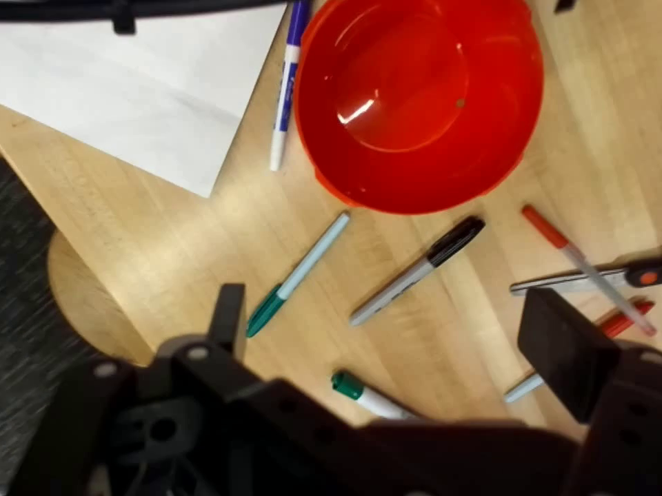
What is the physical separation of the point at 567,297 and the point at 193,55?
0.348m

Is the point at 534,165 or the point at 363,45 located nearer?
the point at 363,45

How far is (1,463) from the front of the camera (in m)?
1.739

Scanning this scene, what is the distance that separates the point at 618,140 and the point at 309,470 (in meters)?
0.384

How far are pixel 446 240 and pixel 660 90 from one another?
0.577 feet

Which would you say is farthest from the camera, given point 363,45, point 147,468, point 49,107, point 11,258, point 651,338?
point 11,258

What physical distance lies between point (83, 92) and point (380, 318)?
0.966 ft

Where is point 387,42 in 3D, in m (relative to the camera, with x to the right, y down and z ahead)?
(0.038, -0.139, 0.346)

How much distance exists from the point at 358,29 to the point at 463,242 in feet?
0.569

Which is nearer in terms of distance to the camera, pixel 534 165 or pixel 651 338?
pixel 534 165

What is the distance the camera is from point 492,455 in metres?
0.089

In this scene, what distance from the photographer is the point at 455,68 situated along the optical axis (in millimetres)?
353

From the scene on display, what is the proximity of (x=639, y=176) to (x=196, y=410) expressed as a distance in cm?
38.8

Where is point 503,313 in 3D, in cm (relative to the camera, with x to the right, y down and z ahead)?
(14.2, 5.5, 43.0)

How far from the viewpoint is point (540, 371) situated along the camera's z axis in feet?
0.506

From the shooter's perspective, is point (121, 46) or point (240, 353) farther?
point (121, 46)

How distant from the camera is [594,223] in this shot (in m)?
0.401

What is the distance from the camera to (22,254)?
1.421 meters

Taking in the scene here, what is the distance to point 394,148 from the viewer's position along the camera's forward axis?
0.378 meters

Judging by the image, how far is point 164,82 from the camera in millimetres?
362

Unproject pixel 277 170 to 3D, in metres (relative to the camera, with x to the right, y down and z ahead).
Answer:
(-0.041, -0.059, 0.381)

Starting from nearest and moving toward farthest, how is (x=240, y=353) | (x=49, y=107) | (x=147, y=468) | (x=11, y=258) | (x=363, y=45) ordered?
(x=147, y=468) < (x=240, y=353) < (x=363, y=45) < (x=49, y=107) < (x=11, y=258)

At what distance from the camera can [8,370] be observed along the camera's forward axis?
158.8cm
